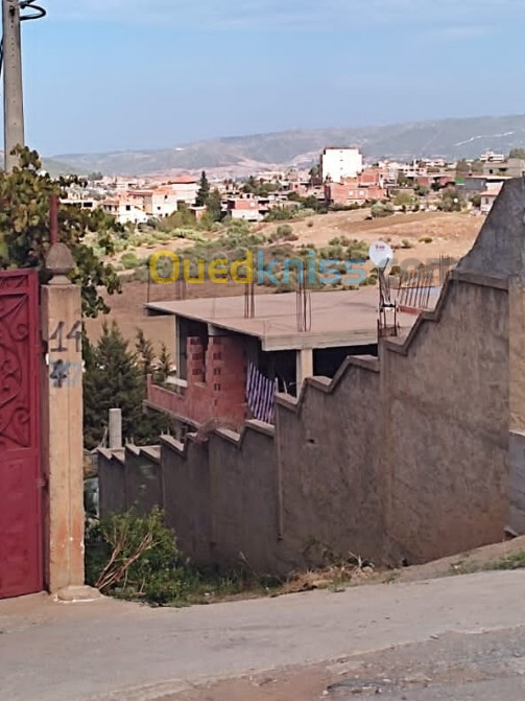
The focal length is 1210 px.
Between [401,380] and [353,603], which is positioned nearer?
[353,603]

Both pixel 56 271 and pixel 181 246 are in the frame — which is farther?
pixel 181 246

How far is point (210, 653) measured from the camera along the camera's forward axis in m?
6.53

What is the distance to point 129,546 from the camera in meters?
10.8

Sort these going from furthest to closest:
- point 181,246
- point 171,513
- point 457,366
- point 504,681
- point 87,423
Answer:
point 181,246, point 87,423, point 171,513, point 457,366, point 504,681

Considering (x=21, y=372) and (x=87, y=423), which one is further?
(x=87, y=423)

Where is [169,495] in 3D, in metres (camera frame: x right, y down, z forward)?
(-1.45, 2.27, 19.28)

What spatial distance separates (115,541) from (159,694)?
527cm

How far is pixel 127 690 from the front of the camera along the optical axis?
5.79 m

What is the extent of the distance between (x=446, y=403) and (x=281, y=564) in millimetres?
4492

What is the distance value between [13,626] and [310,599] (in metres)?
2.00

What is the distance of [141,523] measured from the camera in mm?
11488

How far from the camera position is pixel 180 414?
23788 mm

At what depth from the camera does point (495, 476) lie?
36.7 ft

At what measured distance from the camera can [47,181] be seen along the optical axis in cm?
1407

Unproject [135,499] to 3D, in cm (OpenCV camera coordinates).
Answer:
(-217, 254, 2101)

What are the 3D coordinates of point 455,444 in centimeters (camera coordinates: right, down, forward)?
(187, 91, 1176)

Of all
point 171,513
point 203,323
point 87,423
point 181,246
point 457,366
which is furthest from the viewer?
point 181,246

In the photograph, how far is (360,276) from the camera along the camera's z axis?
1983 inches

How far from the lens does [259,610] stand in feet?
26.5

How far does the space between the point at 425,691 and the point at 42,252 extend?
8.83 m

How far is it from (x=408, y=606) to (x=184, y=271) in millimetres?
44463

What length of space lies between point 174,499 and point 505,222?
9.78m
